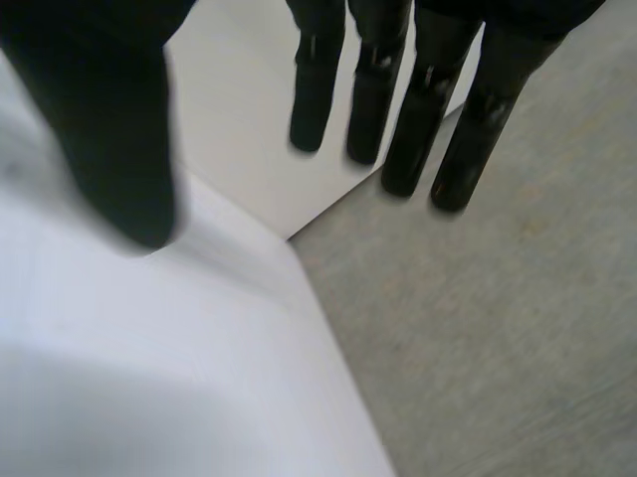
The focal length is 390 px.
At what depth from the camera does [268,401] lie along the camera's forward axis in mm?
454

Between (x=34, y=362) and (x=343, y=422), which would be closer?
(x=34, y=362)

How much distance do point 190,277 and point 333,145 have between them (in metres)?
0.436

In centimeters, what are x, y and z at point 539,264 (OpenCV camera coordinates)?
(35.9, 4.7, 62.2)

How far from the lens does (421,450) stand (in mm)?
597

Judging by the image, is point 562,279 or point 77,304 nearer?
point 77,304

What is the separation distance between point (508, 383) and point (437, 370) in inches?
4.17

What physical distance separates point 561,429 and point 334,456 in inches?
12.05

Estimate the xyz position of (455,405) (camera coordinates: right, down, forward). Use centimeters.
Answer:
(21.6, 26.3, 60.0)

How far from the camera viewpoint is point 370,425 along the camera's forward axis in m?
0.642

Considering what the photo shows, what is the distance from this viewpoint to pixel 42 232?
0.328 metres

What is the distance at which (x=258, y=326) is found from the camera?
549 mm

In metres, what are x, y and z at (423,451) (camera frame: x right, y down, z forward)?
(0.166, 0.332, 0.595)

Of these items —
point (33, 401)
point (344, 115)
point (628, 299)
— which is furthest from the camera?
point (344, 115)

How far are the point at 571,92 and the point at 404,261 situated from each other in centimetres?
44.0

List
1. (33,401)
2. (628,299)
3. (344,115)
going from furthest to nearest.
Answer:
(344,115)
(628,299)
(33,401)

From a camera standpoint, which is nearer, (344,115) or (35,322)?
(35,322)

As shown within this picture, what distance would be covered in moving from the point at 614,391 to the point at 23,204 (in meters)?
0.703

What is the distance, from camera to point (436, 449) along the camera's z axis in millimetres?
587

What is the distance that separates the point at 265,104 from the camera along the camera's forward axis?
0.683 m

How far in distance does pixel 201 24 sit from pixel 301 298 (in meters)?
0.489

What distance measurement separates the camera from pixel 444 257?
716 mm

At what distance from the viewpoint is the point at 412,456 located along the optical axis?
1.971 ft
